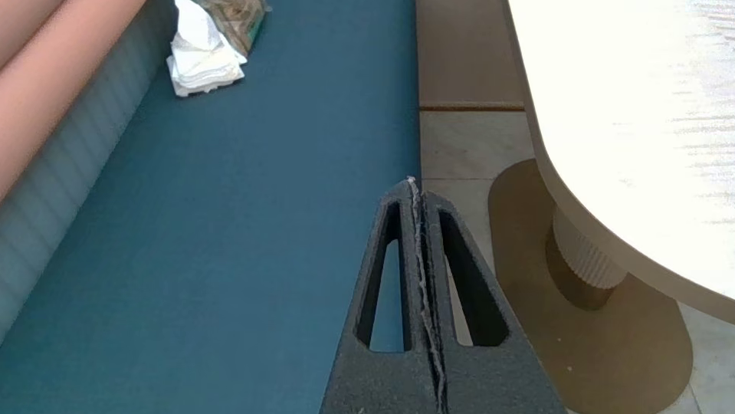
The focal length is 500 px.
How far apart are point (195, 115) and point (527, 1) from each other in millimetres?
627

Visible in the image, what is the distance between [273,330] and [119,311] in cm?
21.2

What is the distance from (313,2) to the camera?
1.203 meters

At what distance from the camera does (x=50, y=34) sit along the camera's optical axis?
2.161ft

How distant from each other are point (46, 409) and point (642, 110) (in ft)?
2.262

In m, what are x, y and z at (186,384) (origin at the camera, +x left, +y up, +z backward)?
(0.211, -0.206, -0.572)

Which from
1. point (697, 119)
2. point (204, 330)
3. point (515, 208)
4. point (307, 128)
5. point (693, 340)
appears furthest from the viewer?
point (515, 208)

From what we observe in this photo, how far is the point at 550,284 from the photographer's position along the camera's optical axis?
1.176 m

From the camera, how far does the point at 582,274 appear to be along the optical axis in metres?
1.037

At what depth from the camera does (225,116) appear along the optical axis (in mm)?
913

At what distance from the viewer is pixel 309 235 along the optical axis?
710mm

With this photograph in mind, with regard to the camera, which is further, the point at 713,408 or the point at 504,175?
the point at 504,175

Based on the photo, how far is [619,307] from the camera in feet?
3.685

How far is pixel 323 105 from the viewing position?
36.24 inches

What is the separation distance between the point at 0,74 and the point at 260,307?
41.4 centimetres

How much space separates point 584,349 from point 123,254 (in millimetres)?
925

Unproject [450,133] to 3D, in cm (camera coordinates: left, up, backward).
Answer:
(-27.0, 24.2, -163.6)

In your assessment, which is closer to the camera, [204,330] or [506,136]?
[204,330]

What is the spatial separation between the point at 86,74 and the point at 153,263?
0.956 feet

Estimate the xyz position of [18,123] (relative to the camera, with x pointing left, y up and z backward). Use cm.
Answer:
(41.5, 9.9, -58.9)

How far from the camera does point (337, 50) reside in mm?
1045

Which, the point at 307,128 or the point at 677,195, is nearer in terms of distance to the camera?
the point at 677,195

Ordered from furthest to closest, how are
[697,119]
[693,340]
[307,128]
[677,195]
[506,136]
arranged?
1. [506,136]
2. [693,340]
3. [307,128]
4. [697,119]
5. [677,195]
